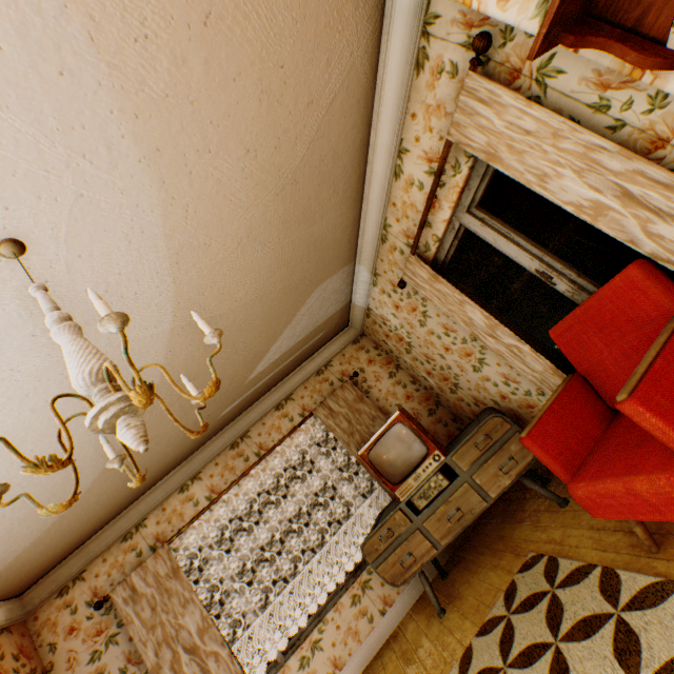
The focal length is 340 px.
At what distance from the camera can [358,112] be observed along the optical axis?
249cm

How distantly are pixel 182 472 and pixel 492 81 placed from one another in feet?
16.8

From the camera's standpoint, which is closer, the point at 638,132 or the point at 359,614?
the point at 638,132

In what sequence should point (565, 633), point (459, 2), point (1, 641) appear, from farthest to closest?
point (1, 641) > point (565, 633) > point (459, 2)

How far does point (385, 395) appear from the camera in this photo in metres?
5.16

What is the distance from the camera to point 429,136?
98.0 inches

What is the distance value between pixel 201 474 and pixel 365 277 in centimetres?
346

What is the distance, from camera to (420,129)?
2.51 m

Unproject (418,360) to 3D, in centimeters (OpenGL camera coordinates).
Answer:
(116, -34, -477)

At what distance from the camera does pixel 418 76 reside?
7.46 feet

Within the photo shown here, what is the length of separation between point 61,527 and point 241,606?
2.19m

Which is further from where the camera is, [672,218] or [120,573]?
[120,573]

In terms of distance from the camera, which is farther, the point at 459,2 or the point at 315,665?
the point at 315,665

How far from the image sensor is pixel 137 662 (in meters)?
3.71

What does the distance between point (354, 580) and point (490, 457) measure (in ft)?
7.82

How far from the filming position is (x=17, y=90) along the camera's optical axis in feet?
4.02

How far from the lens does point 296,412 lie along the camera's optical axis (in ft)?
16.4

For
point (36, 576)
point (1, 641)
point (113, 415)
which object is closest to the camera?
point (113, 415)

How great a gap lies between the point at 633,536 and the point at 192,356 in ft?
11.5

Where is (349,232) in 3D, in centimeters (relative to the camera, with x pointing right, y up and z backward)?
(13, 111, -357)

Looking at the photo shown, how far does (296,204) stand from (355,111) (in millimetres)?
787

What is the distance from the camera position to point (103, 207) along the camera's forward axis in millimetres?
1702

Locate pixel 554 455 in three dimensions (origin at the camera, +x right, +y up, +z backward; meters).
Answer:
(1.38, -0.75, -2.14)
